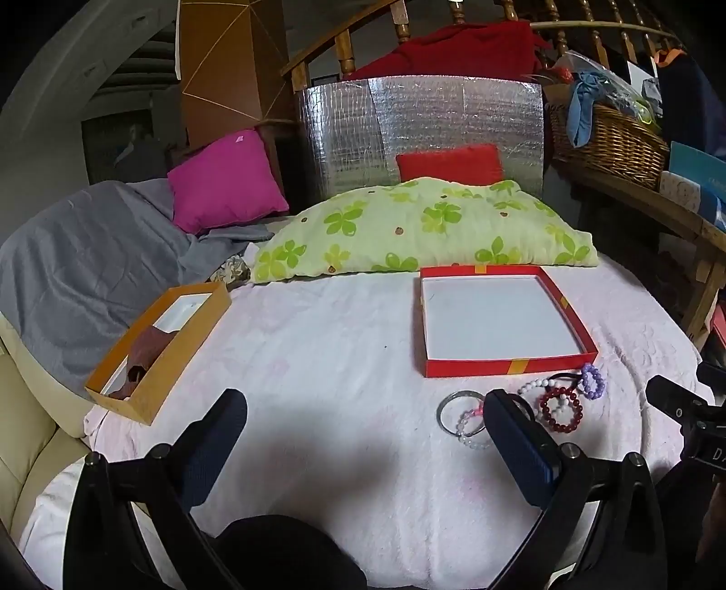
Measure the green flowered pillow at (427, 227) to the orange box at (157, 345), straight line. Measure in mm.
605 millimetres
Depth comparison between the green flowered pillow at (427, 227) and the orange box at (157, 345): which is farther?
the green flowered pillow
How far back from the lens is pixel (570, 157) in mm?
618 millimetres
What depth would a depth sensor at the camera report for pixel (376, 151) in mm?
1006 millimetres
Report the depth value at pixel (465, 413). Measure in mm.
302 millimetres
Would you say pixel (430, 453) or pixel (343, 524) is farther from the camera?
pixel (430, 453)
